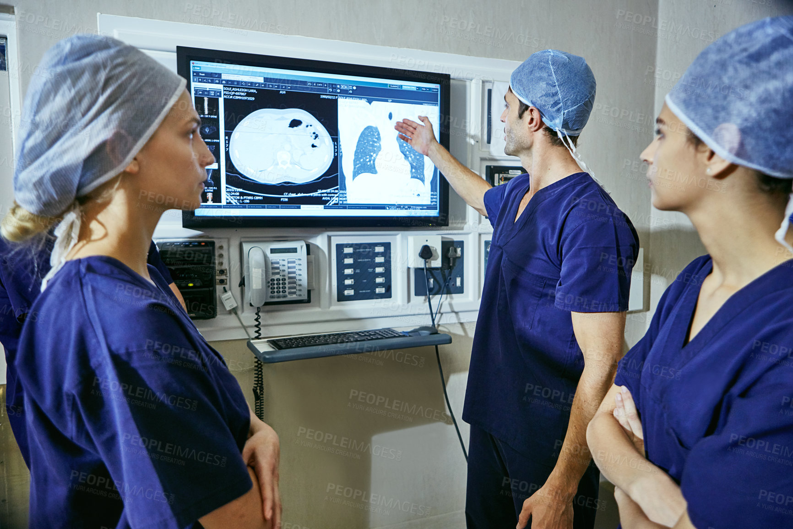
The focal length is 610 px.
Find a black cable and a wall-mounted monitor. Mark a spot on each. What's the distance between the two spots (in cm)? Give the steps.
Black cable: at (438, 360), depth: about 210.3 cm
Wall-mounted monitor: at (314, 141), depth: about 185.1 cm
Offset in the image plane: about 80.8 cm
Depth offset = 210.3 - 185.1 = 25.2 cm
Total distance = sqrt(offset in the image plane^2 + depth offset^2) = sqrt(80.8^2 + 25.2^2) = 84.6 cm
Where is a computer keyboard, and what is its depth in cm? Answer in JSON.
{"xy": [334, 338], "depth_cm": 180.3}
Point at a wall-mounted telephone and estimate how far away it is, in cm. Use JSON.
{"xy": [278, 272], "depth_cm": 183.9}
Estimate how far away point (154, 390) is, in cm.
95.4
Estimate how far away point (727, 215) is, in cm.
106.7
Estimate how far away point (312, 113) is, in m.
1.84
